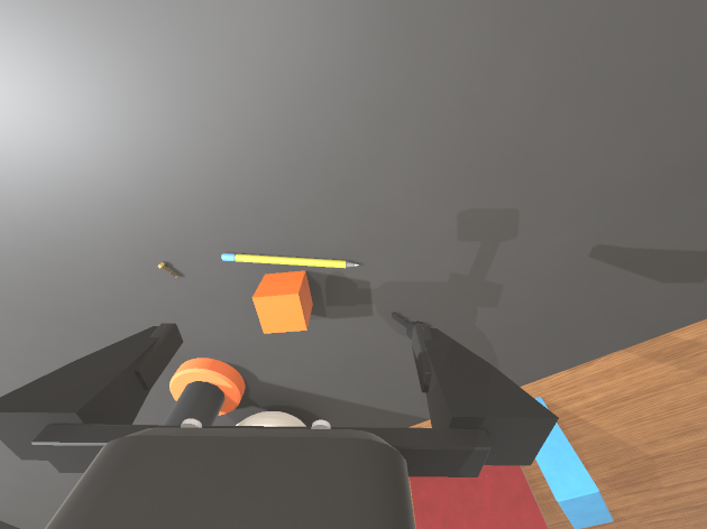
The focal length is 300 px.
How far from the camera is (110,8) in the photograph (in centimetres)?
21.3

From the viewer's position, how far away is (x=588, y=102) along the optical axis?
23.7 centimetres

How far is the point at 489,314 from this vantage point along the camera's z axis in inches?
13.30

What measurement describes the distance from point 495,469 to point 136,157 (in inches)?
77.22

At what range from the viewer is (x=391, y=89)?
9.23 inches

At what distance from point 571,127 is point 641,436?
6.910ft

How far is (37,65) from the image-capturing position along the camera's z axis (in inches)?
9.06

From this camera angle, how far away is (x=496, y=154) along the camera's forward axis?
0.256 metres

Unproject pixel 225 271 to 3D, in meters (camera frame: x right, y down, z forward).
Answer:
(-0.137, 0.008, 0.316)

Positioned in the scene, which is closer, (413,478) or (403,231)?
(403,231)

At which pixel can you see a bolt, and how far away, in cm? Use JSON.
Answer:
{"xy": [164, 267], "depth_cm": 31.0}

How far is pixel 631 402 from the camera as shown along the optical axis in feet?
4.649

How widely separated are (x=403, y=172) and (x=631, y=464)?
2392mm

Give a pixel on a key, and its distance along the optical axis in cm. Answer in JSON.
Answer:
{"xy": [406, 324], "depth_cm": 34.2}

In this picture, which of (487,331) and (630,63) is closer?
(630,63)

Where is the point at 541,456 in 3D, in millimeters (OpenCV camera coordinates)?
(778, 796, 1224)

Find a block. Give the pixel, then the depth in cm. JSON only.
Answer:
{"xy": [283, 302], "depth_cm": 28.0}

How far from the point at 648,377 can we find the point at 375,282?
1722 mm

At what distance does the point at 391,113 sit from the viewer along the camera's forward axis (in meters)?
0.243

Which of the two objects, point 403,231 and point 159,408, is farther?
point 159,408

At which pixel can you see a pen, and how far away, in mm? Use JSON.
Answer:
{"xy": [286, 260], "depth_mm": 300}
